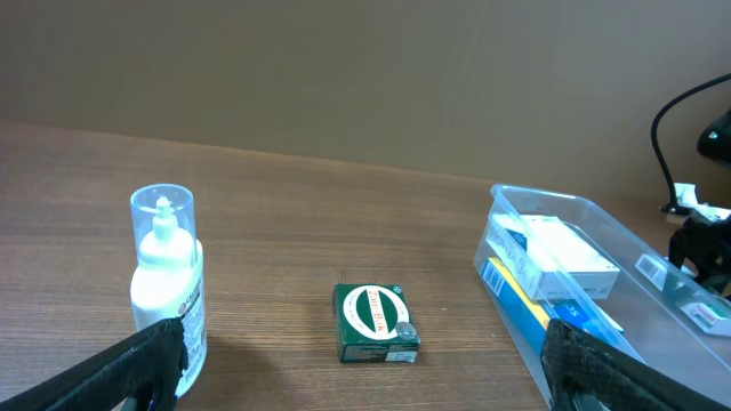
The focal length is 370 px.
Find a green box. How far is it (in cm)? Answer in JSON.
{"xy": [377, 335], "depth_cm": 28.8}
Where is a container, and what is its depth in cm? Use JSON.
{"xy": [664, 338], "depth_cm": 32.7}
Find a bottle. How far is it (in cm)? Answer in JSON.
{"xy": [168, 285], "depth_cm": 19.5}
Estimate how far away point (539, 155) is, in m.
0.687
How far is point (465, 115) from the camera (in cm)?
62.3
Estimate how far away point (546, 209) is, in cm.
42.0
